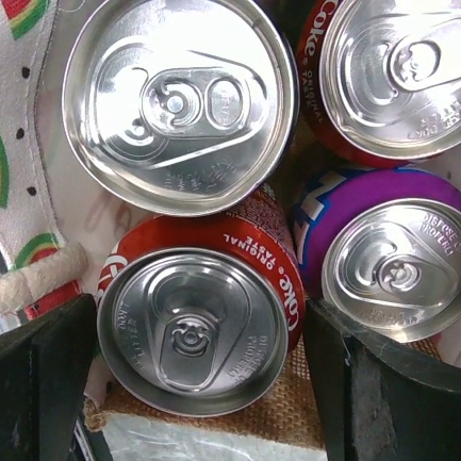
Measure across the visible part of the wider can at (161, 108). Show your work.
Actual size ≈ 5.5 cm
Edge pixels: (62, 108), (297, 108)
Size in pixels = 297 - 62 = 235 px
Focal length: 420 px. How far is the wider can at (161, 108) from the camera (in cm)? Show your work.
Distance = focal length × actual size / size in pixels = 420 × 5.5 / 235 = 9.8 cm
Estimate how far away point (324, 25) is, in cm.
11.8
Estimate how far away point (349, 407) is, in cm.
9.7
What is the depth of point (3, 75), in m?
0.116
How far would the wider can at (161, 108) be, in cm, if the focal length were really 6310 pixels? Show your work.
Distance = focal length × actual size / size in pixels = 6310 × 5.5 / 235 = 147.7 cm
